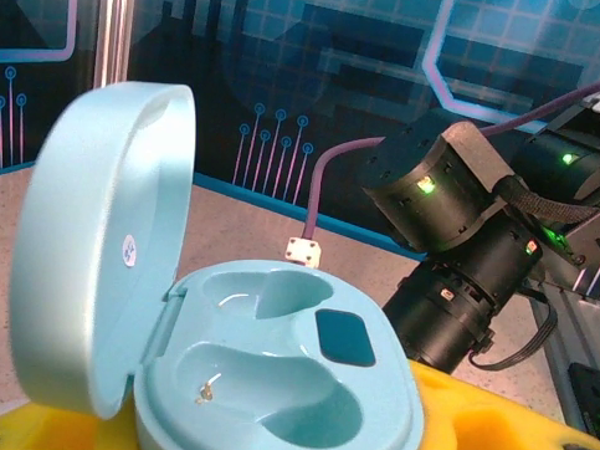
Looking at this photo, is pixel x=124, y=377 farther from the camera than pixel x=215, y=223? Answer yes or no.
No
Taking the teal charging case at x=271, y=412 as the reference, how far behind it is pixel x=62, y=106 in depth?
67.8 cm
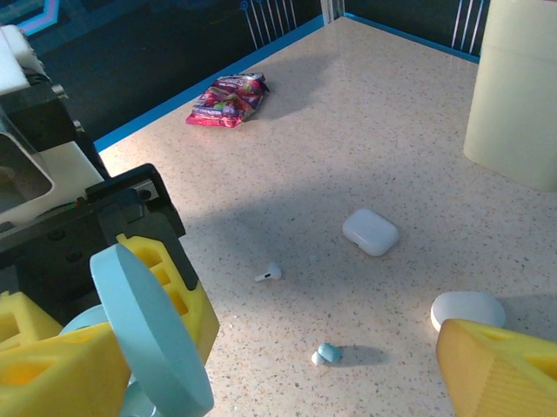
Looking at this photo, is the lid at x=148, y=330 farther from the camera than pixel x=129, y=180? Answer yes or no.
No
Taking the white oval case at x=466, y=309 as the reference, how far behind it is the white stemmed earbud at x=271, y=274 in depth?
8.4 cm
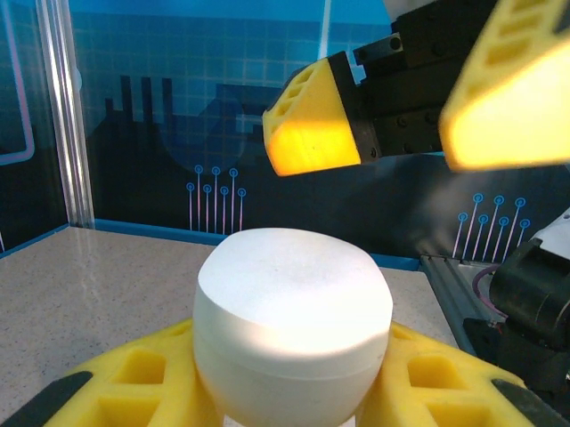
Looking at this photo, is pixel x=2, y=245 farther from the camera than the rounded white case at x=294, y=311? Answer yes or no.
Yes
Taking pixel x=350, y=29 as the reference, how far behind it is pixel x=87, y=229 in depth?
16.6 cm
